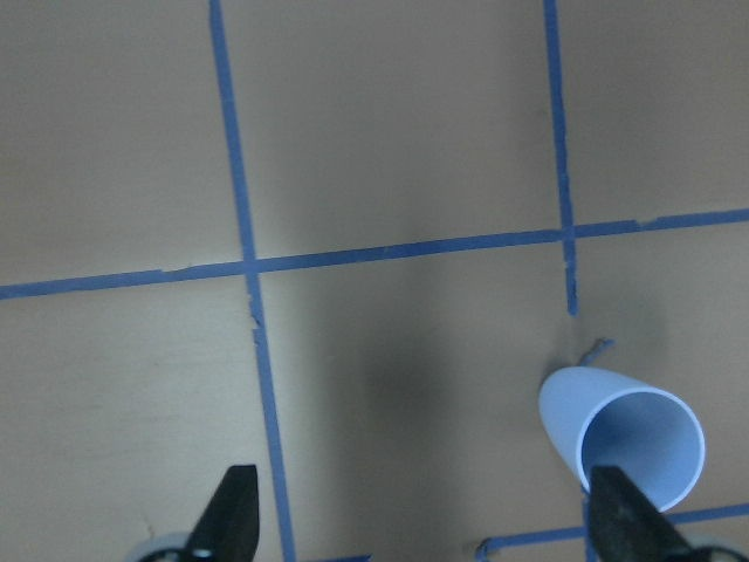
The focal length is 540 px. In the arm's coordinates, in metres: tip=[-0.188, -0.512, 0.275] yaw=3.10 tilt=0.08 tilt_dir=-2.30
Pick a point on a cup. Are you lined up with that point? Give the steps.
Cup: at (661, 451)
Going straight down, the gripper lands at: (377, 335)
Error right in the image ≈ 0.207 m
Error up in the image ≈ -0.084 m
Image right, in the arm's axes = (cos(yaw), sin(yaw)) = (cos(3.10), sin(3.10)) = (-0.999, 0.042)
Image up, in the arm's axes = (-sin(yaw), cos(yaw)) = (-0.042, -0.999)
Move = error right × image right + error up × image up = 0.207 × (-0.999, 0.042) + (-0.084) × (-0.042, -0.999) = (-0.203, 0.093) m
Target = tip + move = (-0.188, -0.512) + (-0.203, 0.093) = (-0.391, -0.419) m
Length of the move = √((-0.203)² + 0.093²) = 0.223 m
Lined up (within 0.02 m)? 0.223 ≥ 0.02, so no
